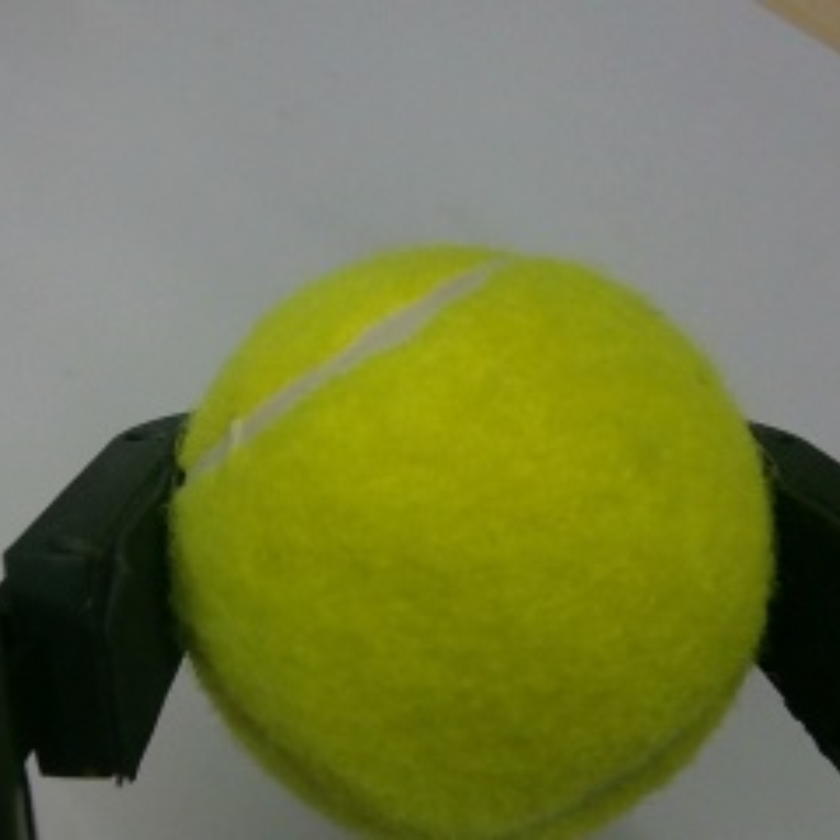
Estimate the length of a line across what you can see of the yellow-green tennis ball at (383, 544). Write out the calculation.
Actual size ≈ 5.9 cm
Endpoints: (176, 544), (768, 544)
Apparent size = 768 - 176 = 592 px
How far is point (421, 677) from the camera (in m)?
0.07
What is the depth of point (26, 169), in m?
0.21
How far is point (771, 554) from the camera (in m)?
0.08
